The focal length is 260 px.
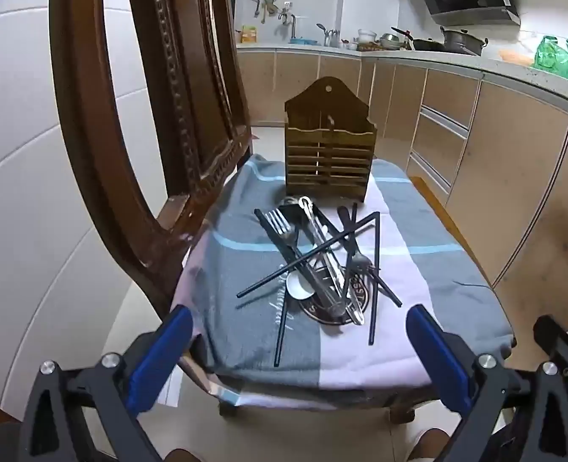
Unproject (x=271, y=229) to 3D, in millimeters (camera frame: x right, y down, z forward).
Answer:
(-18, -2, 362)

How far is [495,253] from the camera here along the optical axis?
0.590 meters

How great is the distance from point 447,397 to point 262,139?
208.1 centimetres

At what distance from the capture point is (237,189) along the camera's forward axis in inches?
17.16

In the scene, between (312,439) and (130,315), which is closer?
(312,439)

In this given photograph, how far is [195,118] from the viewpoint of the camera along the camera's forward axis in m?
0.271

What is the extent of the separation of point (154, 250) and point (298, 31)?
9.169 ft

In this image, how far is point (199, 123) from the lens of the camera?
0.280 meters

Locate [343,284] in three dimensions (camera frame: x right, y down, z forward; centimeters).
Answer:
(6.5, 5.9, 27.7)

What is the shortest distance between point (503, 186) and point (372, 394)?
721 mm

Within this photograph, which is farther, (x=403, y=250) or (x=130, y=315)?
(x=130, y=315)

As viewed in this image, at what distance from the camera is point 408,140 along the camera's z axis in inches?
45.83

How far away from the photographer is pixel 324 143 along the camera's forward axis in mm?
371

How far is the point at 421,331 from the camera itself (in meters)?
0.093

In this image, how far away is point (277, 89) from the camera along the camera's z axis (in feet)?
6.775

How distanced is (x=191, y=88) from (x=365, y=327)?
32.1 centimetres

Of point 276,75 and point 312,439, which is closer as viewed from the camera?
point 312,439

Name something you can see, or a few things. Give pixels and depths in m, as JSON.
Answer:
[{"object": "wooden slatted utensil holder", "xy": [328, 153], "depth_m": 0.381}, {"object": "spoon", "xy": [300, 287], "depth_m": 0.273}, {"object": "fork", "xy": [279, 221], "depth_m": 0.375}, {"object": "cloth-covered chair seat", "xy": [471, 308], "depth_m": 0.239}]
